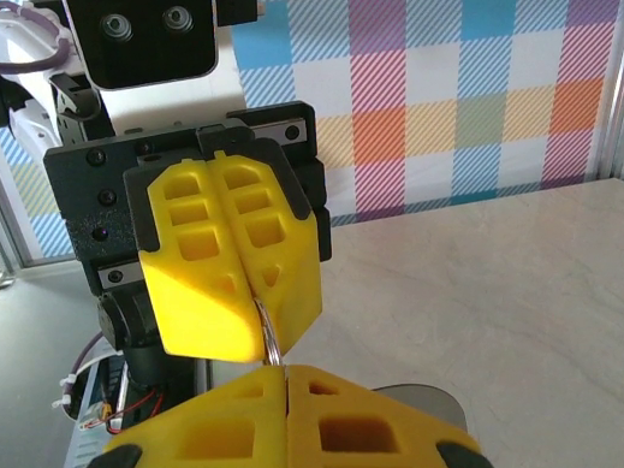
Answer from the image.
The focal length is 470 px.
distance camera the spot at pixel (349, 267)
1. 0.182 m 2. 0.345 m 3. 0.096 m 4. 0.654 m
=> 4
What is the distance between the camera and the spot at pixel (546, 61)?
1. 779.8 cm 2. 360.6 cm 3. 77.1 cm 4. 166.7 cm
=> 3
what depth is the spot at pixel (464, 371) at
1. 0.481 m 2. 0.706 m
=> 1
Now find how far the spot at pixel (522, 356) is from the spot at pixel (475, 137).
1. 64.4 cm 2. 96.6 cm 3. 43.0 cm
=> 3
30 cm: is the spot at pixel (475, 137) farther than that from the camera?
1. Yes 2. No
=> 1
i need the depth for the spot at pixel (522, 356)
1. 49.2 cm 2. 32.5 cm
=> 1
